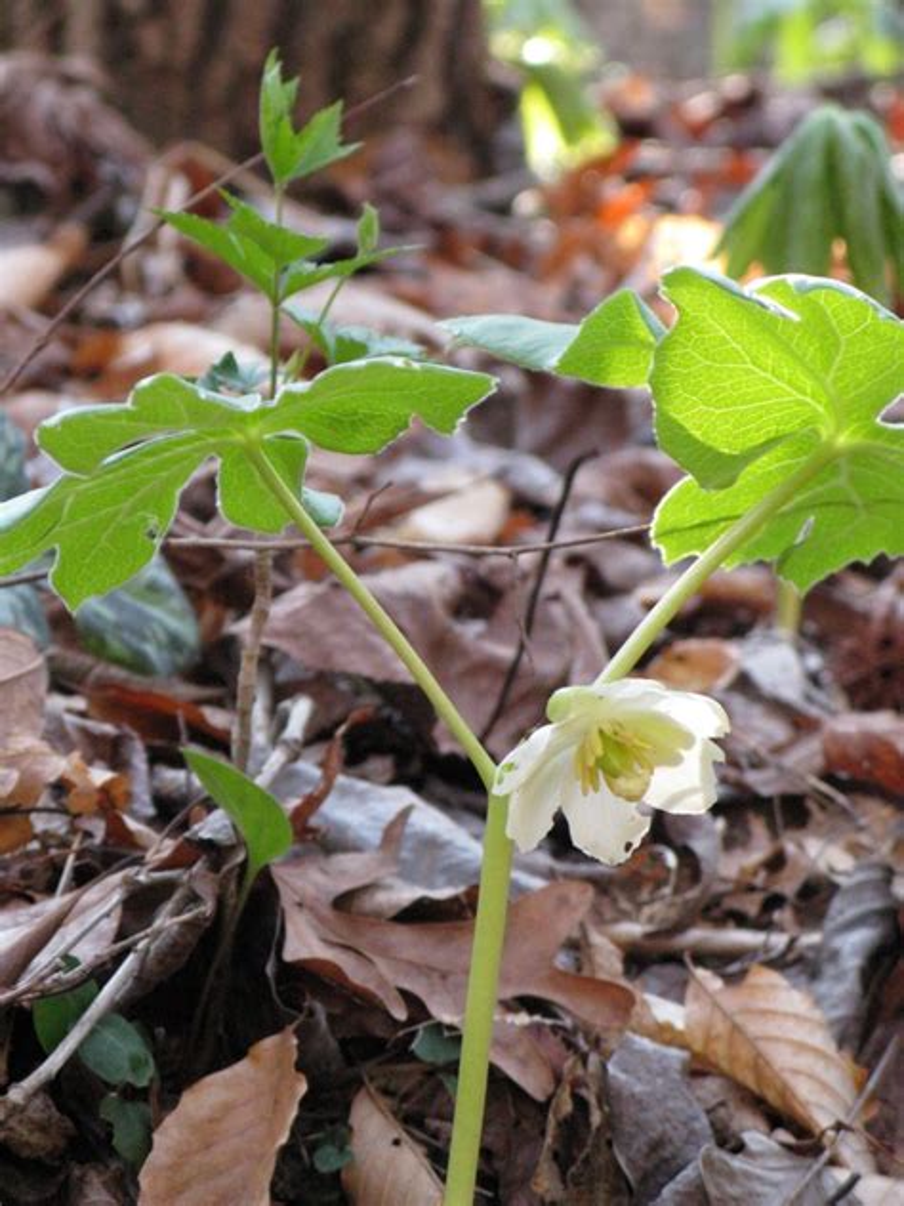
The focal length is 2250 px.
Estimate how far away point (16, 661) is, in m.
0.629
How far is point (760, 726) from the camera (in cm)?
81.7
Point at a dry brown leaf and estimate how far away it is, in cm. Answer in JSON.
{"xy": [445, 956], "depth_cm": 59.8}
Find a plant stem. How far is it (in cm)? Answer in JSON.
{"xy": [374, 617], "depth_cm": 48.9}
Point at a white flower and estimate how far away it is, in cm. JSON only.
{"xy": [613, 764], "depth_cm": 47.7}
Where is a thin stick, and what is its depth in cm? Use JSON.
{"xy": [534, 592], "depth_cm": 68.9}
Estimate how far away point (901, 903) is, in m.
0.674
